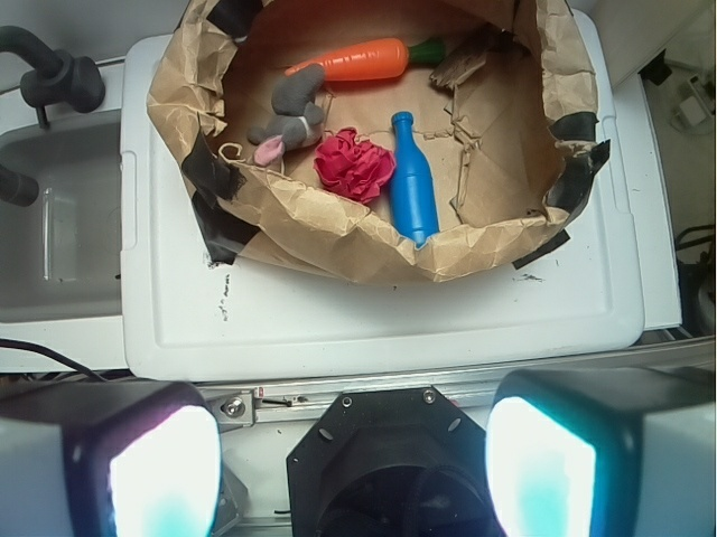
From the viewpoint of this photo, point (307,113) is 29.5 centimeters away.
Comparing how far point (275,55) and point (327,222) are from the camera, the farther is point (275,55).
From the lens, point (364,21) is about 31.3 centimeters away.
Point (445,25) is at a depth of 31.0 centimeters.
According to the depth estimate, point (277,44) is 32.4 centimeters from the camera.
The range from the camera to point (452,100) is 31.7 centimeters.
